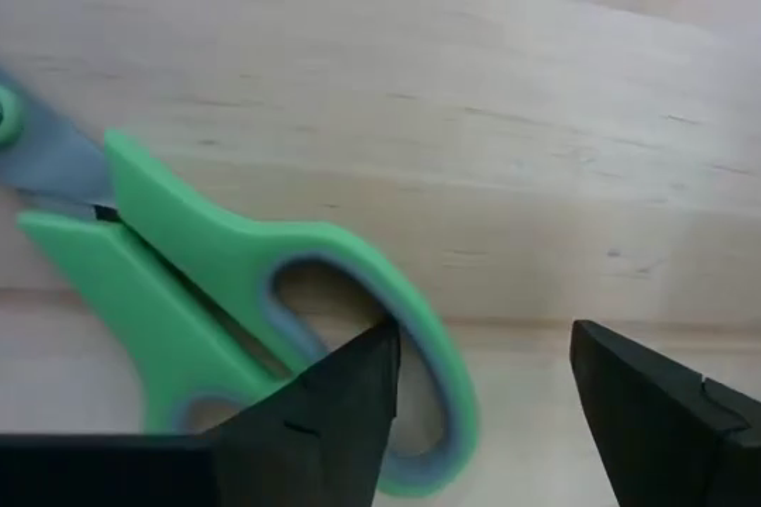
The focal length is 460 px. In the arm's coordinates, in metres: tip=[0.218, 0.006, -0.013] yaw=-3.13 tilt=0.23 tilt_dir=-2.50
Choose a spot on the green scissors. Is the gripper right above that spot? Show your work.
Green scissors: at (247, 268)
Going straight down, the gripper lands at: (487, 335)
Offset right in the picture ~ -0.052 m
Offset up in the picture ~ 0.021 m
Picture right, in the arm's axes = (cos(yaw), sin(yaw)) = (cos(-3.13), sin(-3.13)) = (-1.000, -0.012)
Picture up, in the arm's axes = (-sin(yaw), cos(yaw)) = (0.012, -1.000)
Move = offset right * picture right + offset up * picture up = -0.052 * (-1.000, -0.012) + 0.021 * (0.012, -1.000) = (0.052, -0.020) m
New position = tip + move = (0.218, 0.006) + (0.052, -0.020) = (0.270, -0.014) m
Length of the move = sqrt(0.052**2 + (-0.020)**2) = 0.056 m
Lined up (within 0.02 m)? 0.056 >= 0.02, so no
